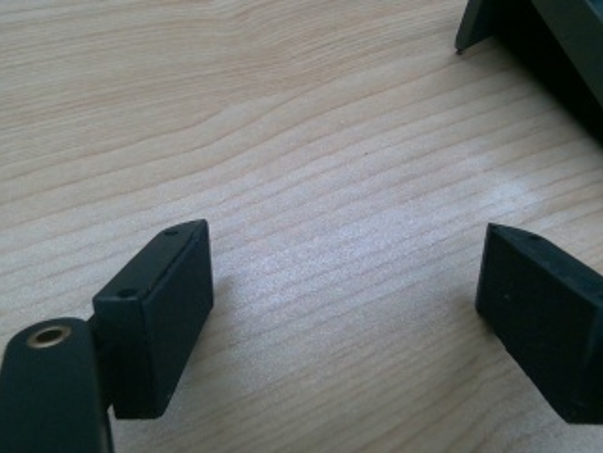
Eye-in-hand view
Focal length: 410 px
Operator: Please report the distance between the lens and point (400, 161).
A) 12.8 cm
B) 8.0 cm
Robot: A) 12.8 cm
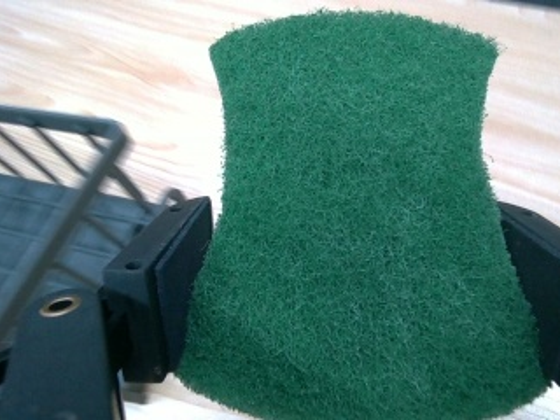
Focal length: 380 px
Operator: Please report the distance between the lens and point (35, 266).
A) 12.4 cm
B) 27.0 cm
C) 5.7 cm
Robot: A) 12.4 cm
